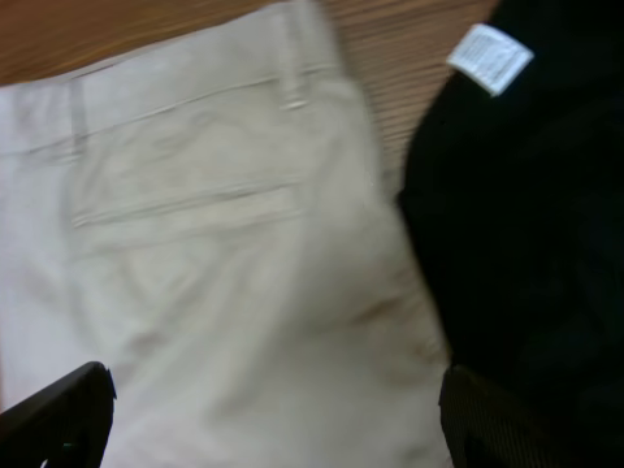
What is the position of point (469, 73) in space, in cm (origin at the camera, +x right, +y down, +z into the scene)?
(8.5, -8.7, 23.5)

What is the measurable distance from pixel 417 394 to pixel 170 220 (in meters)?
0.184

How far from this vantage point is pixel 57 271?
0.276 metres

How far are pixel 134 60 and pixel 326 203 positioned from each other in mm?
157

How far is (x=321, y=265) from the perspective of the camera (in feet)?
0.837

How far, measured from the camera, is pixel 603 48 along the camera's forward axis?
218 millimetres

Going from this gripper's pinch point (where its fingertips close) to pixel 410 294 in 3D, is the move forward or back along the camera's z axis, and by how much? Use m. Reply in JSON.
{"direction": "forward", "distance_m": 0.155}

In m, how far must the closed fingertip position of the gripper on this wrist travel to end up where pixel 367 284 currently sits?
0.163

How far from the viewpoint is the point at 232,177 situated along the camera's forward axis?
260mm

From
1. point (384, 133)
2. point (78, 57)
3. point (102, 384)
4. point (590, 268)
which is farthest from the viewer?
point (78, 57)

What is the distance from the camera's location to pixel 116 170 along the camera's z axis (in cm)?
26.8

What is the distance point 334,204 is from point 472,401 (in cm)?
17.8

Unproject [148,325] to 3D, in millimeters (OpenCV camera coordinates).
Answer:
(-107, 60, 269)

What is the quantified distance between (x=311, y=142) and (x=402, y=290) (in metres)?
0.102

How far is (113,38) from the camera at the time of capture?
10.48 inches

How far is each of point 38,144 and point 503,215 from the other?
0.972ft

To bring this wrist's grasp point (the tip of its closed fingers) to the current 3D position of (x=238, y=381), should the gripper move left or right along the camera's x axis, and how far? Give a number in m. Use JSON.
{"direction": "left", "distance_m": 0.038}

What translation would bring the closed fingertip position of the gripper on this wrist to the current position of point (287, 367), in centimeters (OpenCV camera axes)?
(-0.7, 4.7, 16.5)

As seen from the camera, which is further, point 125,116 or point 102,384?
point 125,116

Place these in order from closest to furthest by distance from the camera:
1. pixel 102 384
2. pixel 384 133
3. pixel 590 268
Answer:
pixel 102 384 < pixel 590 268 < pixel 384 133

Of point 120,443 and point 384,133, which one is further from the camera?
point 120,443

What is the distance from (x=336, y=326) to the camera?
0.838ft

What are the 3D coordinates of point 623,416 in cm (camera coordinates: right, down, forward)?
(15.1, 8.9, 21.8)

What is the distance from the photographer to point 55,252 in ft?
0.903

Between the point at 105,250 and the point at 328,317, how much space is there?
15.3cm

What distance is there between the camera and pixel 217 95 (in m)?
0.259
